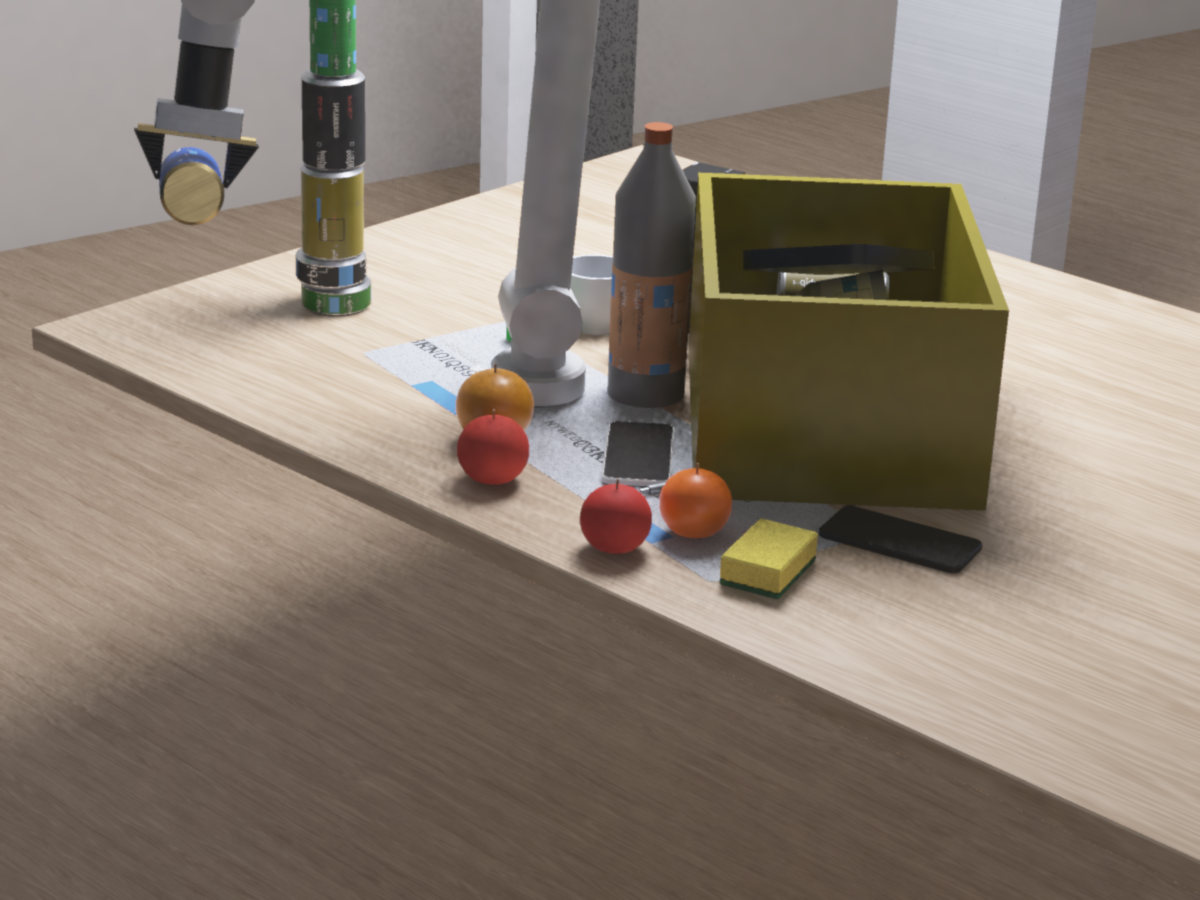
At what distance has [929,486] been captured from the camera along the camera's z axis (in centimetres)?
241.2

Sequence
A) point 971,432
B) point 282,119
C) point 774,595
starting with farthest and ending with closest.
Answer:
point 282,119 > point 971,432 > point 774,595

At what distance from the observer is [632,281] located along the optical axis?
2.574 meters

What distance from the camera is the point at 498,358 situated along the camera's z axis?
2654mm

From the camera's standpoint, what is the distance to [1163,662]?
7.047 ft

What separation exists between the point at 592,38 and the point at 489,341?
0.449m

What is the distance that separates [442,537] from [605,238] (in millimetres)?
863

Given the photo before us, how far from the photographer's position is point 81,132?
15.585 ft

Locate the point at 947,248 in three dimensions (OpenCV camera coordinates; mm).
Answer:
(395, -229, 2688)

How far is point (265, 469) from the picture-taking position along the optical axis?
385.5cm

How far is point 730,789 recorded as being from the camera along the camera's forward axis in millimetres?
3034

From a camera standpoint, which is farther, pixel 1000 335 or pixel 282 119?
pixel 282 119

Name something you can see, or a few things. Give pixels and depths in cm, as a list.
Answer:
- bottle (651, 277): 256.6 cm

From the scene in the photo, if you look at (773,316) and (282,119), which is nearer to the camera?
(773,316)

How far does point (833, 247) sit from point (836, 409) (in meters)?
0.167

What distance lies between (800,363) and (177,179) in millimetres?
666

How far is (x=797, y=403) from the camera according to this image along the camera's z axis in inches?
93.58

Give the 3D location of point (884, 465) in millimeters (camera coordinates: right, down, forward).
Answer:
(289, 16, 2404)
